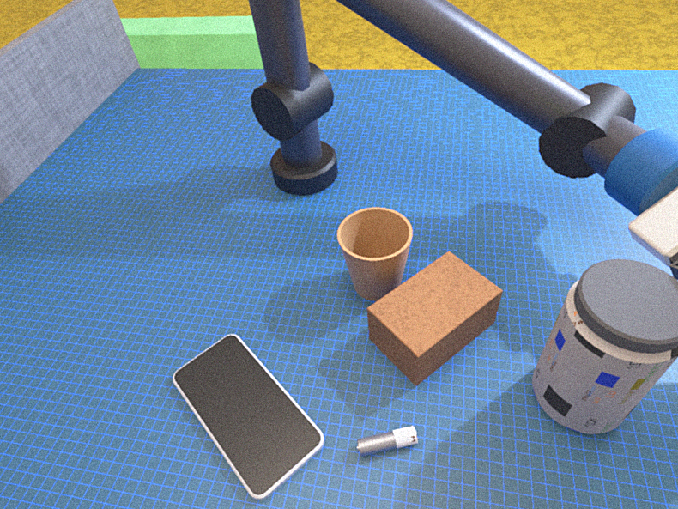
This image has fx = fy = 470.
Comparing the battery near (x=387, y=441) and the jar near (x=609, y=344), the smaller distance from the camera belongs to the jar.
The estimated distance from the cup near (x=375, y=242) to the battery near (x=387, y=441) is 8 inches.
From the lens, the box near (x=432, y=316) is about 17 inches away.
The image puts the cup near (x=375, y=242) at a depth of 20 inches.
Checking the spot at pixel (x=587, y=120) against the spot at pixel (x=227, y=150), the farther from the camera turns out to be the spot at pixel (x=227, y=150).
